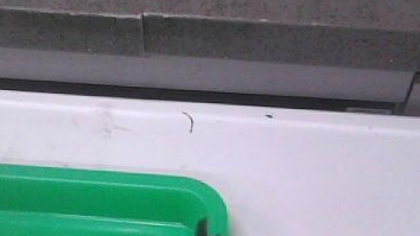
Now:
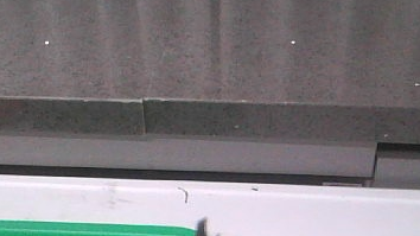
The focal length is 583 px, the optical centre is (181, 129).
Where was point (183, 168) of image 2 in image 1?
[187, 88]
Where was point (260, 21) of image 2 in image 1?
out of view
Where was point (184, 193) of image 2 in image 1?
[189, 120]
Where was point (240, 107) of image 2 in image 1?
[259, 26]
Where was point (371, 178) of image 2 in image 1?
[403, 104]
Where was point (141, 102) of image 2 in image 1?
[140, 18]
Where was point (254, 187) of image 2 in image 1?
[268, 114]
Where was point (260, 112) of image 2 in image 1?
[282, 33]
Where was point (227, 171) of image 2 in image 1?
[238, 92]
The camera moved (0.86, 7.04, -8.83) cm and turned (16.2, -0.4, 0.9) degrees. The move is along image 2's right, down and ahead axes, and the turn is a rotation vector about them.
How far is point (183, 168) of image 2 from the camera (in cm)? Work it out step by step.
In image 1: (187, 88)
Lens distortion: small
With the camera's turn undone = (187, 88) rotated by (-16.2, 0.4, -0.9) degrees = (192, 255)
Disparity in y = 255 − 168 = 87 px
Pixels from centre = 255 − 129 = 126 px
Depth = (focal length × move down − pixels from centre × move ahead) / disparity = (583 × 7.04 − 126 × (-8.83)) / 87 = (4104.32 − (-1112.58)) / 87 = 5216.9 / 87 = 60.0 cm
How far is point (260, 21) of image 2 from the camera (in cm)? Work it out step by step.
In image 1: out of view, so can't triangulate
Depth ≈ 75.7 cm
